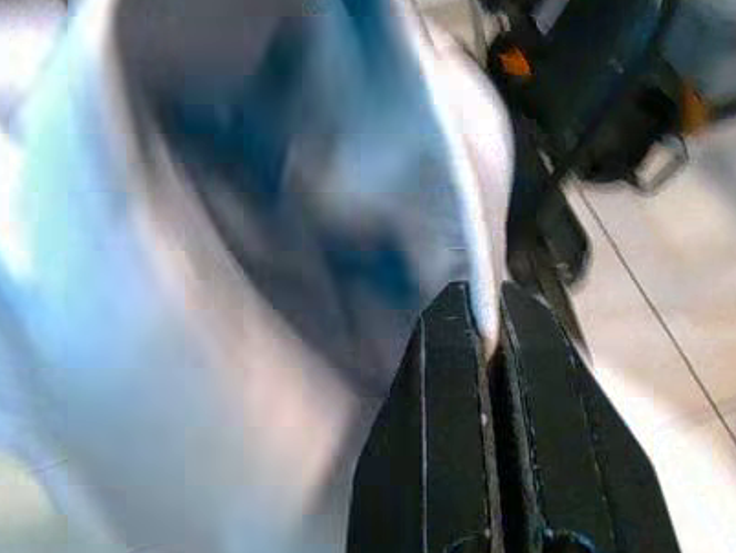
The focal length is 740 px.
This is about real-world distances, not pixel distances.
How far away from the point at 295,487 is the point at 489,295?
0.037 metres

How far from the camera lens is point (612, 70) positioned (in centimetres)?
45.7

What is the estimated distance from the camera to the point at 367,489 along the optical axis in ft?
0.250

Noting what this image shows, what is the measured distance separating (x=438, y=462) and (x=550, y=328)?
0.026m

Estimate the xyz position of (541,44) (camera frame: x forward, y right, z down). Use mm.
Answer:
(532, 129, -173)

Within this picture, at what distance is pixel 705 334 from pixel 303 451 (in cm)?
95.6

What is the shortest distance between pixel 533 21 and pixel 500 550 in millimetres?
518

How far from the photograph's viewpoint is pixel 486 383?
0.082m

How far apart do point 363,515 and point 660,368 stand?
945 mm

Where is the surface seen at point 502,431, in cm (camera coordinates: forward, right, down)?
(8.2, 1.5, 1.7)

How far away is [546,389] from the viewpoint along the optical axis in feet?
0.263

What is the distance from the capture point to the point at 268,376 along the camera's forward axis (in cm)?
10.3

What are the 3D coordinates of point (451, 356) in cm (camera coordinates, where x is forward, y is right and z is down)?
(8.4, 0.9, 0.9)

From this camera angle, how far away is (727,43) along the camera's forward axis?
875mm

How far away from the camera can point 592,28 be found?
47.6cm

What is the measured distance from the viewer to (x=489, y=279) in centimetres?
9.4

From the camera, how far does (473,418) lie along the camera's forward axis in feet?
0.252
